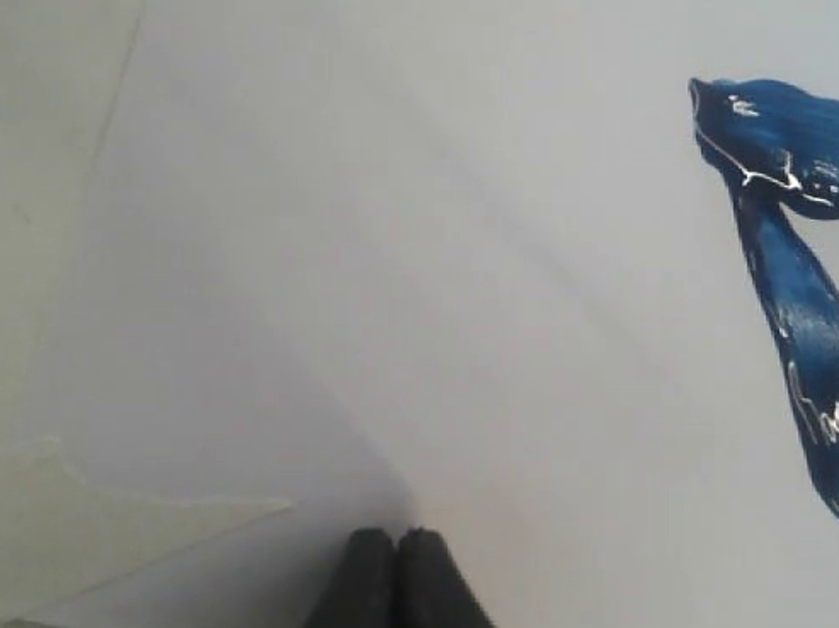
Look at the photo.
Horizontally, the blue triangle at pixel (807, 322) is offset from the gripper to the right.
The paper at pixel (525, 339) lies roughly 0.05 m from the fingertips.
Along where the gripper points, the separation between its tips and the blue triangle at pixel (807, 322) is 0.07 m.
